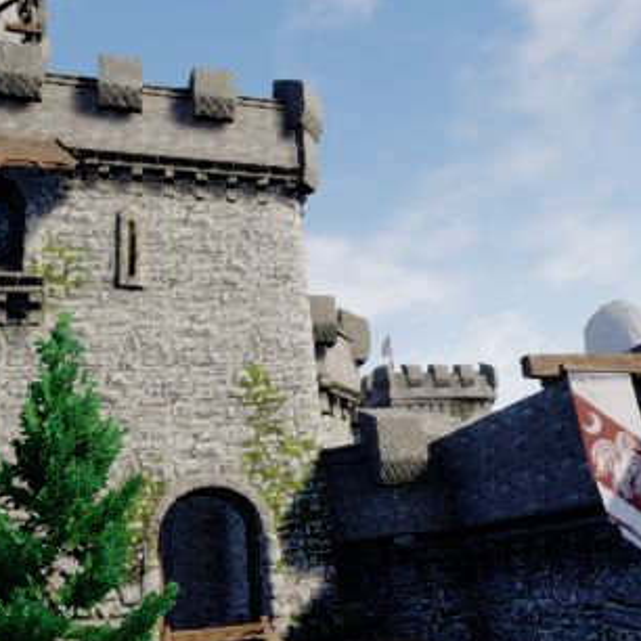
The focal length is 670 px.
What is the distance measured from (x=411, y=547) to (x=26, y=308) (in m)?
12.3

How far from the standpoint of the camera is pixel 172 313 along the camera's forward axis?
1969cm

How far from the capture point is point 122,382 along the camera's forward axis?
1852cm

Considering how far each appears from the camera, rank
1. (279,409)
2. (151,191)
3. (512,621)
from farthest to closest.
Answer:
(151,191)
(279,409)
(512,621)

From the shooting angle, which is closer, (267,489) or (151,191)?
(267,489)

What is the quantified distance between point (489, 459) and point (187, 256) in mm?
10573

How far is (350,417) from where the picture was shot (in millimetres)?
27327

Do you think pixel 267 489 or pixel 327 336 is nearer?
pixel 267 489

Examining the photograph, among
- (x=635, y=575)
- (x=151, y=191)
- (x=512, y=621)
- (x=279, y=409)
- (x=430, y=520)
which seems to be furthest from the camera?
(x=151, y=191)

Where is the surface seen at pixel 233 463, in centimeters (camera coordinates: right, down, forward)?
(-244, 399, 1861)

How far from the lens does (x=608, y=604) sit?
1373cm

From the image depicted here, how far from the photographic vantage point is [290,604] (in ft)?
58.1

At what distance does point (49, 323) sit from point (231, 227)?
20.6ft

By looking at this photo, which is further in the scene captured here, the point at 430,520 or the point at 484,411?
the point at 484,411

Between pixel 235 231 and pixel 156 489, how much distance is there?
27.3 ft

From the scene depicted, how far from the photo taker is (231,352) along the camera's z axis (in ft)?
64.9

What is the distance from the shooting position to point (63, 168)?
19384mm

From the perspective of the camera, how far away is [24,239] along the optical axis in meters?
19.0

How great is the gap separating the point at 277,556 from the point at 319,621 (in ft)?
6.37

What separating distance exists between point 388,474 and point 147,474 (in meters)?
6.44

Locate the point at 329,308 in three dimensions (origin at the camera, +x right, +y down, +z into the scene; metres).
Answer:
(0.33, -0.43, 25.46)

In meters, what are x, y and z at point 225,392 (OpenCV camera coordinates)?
(-2.77, 2.09, 19.29)

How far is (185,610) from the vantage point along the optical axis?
78.5ft
